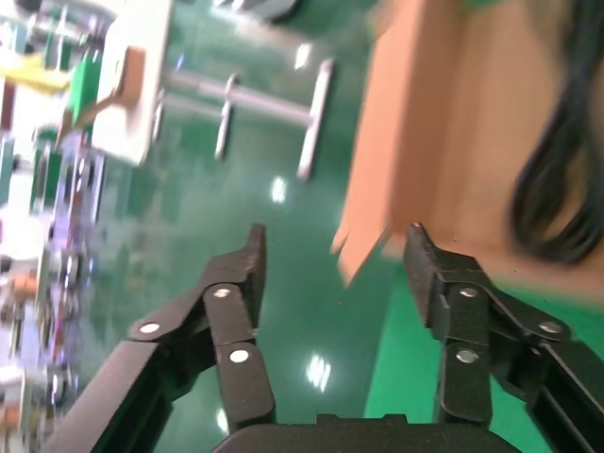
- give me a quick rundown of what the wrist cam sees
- Two black gripper fingers reach in from the bottom over a shiny green surface. A cardboard box with a coiled black cable in it is at the upper right, with a bright green area below it. The left side is a blurry, cluttered background with metal parts and some green and yellow items.
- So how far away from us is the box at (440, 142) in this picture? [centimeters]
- 34 centimetres
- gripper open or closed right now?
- Open
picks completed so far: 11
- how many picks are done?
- 11 picks
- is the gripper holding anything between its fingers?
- No, nothing held
